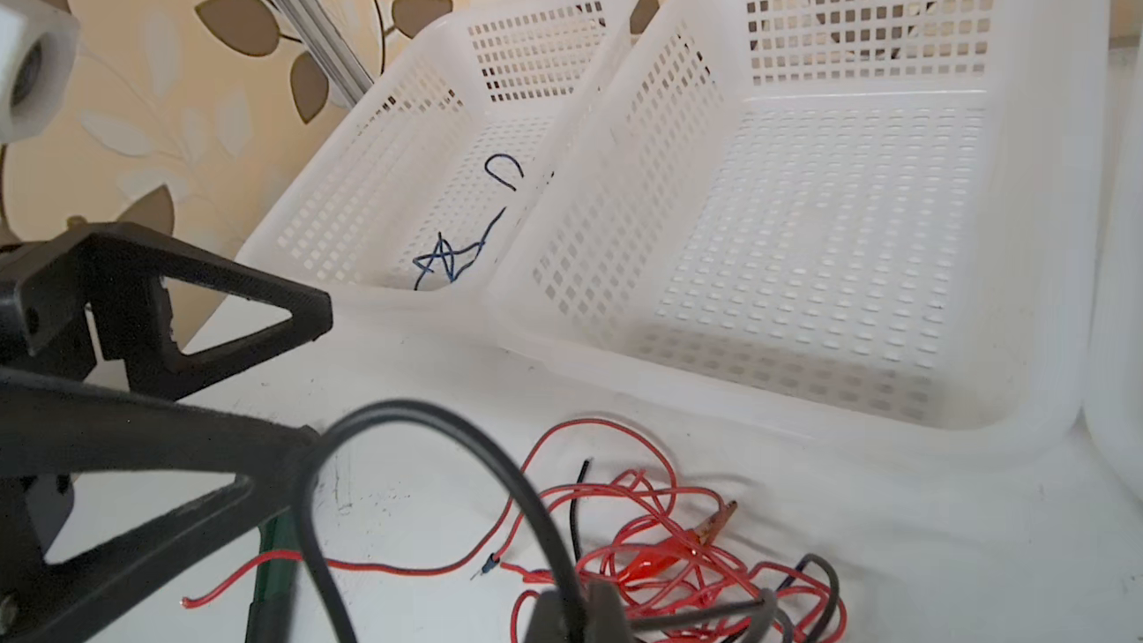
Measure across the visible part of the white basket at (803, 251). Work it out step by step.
Physical size ≈ 26.1 cm
Edges: (572, 152), (1097, 188)
Size in the image = √((1097 − 572)² + (188 − 152)²) = 526 px
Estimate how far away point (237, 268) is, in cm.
22.2
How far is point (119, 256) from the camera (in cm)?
20.7
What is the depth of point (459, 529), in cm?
37.5
